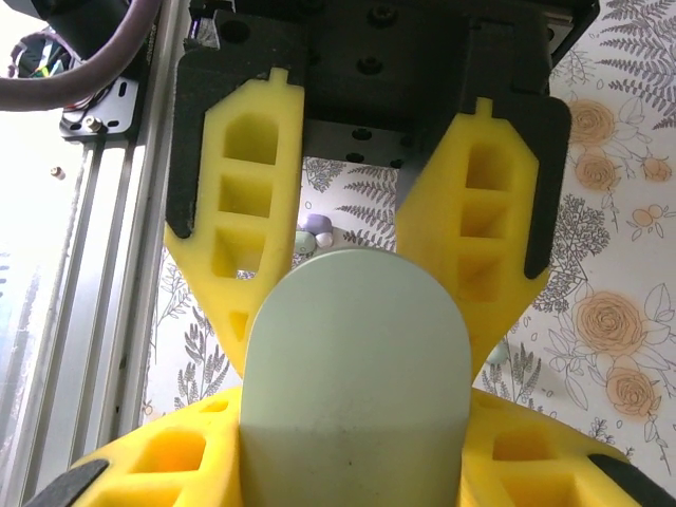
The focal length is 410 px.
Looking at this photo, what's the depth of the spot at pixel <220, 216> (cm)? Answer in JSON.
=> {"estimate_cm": 8.4}
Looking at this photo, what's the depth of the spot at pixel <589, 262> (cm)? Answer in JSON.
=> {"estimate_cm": 27.1}
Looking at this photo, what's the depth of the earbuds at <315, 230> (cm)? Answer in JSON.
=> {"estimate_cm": 29.0}
